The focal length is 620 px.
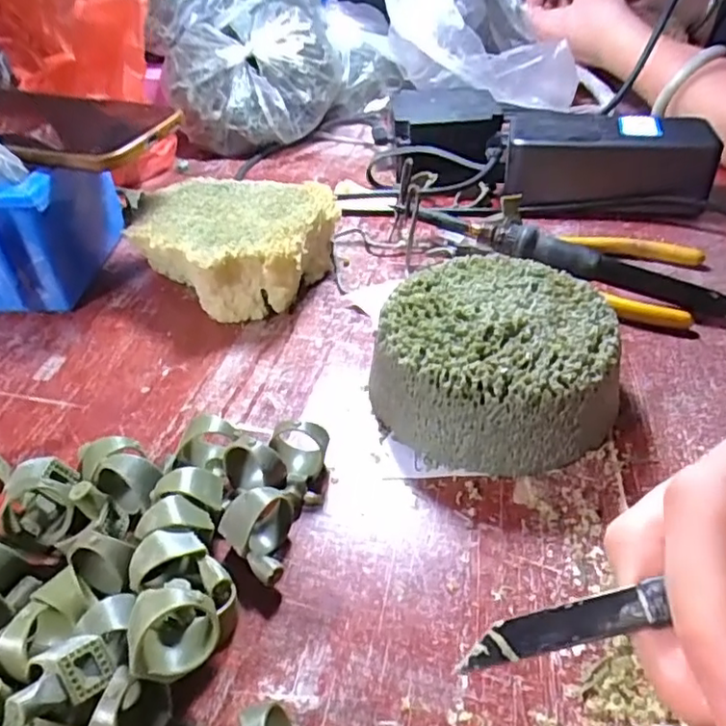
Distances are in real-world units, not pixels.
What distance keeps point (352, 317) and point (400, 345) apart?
92mm

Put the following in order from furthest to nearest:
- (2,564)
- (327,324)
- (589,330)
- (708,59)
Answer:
1. (708,59)
2. (327,324)
3. (589,330)
4. (2,564)

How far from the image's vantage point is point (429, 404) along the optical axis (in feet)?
0.826

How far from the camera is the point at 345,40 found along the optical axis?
0.604 meters

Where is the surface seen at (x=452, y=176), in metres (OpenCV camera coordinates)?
(0.065, -0.135, 0.452)

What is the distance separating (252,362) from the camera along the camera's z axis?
32.0cm

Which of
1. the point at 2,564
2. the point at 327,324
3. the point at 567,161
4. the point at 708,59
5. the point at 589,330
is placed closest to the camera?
the point at 2,564

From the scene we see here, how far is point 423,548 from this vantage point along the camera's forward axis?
232mm

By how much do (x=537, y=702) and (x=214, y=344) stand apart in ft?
0.737

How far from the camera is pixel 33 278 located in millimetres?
346

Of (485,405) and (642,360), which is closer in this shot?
(485,405)

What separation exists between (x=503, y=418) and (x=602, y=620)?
0.121m

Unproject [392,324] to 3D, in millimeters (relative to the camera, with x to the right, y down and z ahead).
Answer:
(13, -16, 269)

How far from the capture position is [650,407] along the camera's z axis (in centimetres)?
28.2

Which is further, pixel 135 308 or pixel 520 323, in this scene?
pixel 135 308

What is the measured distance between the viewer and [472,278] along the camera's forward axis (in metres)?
0.289

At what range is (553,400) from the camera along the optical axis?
23.8 centimetres

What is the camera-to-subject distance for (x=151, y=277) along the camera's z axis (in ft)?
1.259

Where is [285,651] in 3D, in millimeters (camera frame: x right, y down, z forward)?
(-26, 95, 205)

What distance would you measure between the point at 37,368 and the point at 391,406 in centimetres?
19.2

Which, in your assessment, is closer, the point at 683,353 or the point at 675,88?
the point at 683,353

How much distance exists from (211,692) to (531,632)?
11.7 centimetres

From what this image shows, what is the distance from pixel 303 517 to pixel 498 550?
7.5 cm
